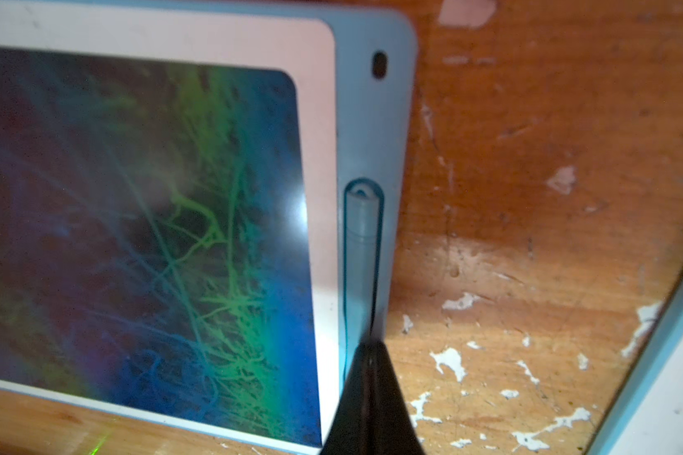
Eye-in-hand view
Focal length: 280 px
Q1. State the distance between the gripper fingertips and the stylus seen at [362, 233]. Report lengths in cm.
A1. ~4.7 centimeters

